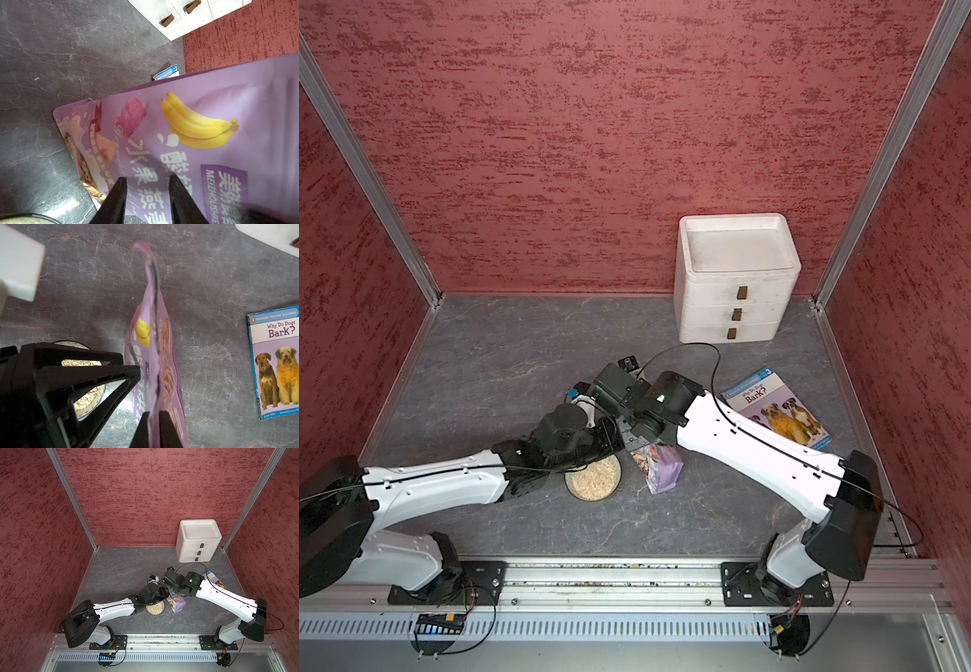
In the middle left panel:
Input: Please report the distance between the fingertips and the book seen at (285, 360).
1: 296.9cm 2: 148.5cm 3: 74.3cm 4: 37.1cm
Output: 4
